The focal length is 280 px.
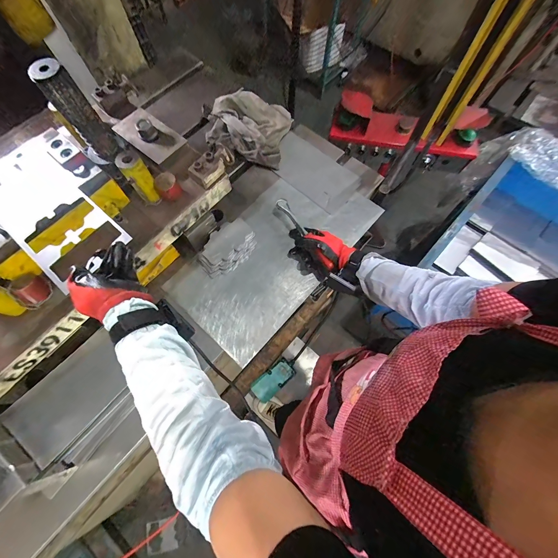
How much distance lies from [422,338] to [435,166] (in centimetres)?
120.3

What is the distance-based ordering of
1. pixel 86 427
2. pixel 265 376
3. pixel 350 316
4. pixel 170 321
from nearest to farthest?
1. pixel 170 321
2. pixel 86 427
3. pixel 265 376
4. pixel 350 316

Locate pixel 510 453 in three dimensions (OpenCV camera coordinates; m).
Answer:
(0.142, 0.107, 0.171)

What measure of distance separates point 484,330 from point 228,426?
259mm

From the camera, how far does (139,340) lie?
1.069 feet

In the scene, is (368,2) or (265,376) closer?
(265,376)

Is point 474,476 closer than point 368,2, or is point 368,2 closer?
point 474,476

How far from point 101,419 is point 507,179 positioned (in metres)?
1.694

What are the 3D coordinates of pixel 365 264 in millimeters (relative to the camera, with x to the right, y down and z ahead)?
(163, -27, 527)

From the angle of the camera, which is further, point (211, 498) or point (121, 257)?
point (121, 257)

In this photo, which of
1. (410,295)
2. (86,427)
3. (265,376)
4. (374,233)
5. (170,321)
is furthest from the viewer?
(374,233)

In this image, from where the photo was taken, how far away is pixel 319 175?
2.427 ft

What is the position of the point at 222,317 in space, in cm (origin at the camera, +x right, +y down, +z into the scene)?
(-12.2, 8.4, 60.1)

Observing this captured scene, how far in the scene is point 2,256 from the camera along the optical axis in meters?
0.444

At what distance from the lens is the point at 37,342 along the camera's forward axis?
463 mm

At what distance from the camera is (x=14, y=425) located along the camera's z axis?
454mm

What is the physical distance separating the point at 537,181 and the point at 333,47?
1607 mm

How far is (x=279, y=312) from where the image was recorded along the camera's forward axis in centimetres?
60.5

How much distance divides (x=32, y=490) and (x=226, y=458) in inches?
19.72

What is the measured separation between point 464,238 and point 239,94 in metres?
1.269

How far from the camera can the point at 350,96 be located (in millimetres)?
1029

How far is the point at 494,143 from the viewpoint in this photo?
1.507 metres

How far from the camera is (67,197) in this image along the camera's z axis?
1.504 ft
